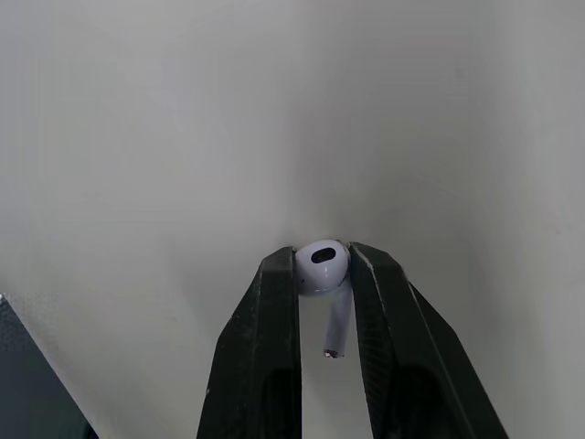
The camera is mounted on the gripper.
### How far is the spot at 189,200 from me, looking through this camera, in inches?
3.8 in

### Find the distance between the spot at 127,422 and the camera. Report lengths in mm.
123 mm

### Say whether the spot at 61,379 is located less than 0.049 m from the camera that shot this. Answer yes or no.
no

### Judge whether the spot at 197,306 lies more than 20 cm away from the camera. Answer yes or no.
no

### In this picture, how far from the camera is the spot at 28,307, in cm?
10.7 cm

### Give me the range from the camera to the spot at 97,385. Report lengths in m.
0.117 m

